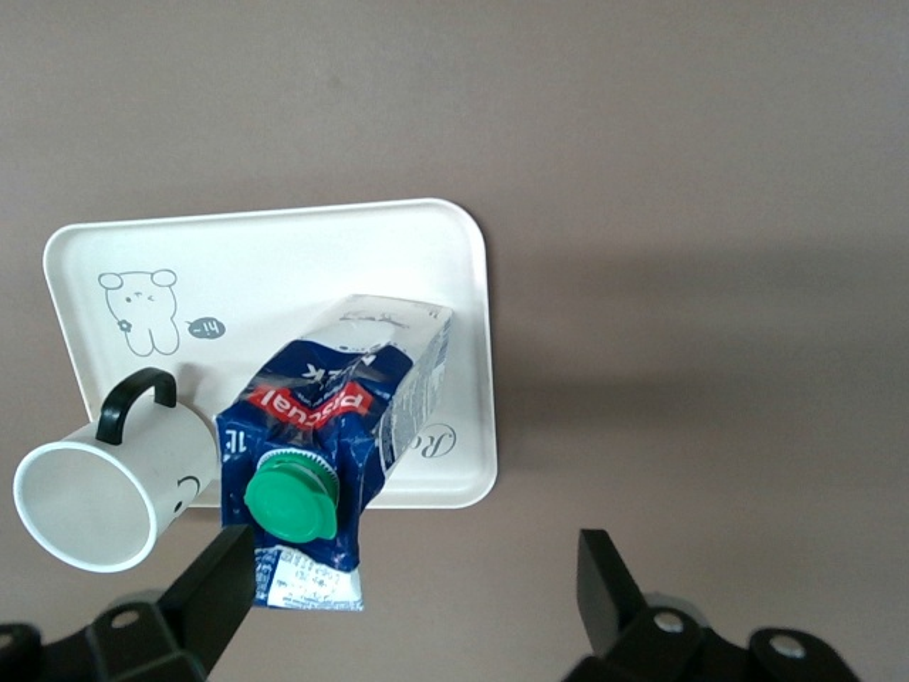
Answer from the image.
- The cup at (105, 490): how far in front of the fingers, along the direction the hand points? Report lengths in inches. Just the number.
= 8.6
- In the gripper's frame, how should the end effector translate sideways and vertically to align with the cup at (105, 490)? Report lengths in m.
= 0.237 left / 0.071 down
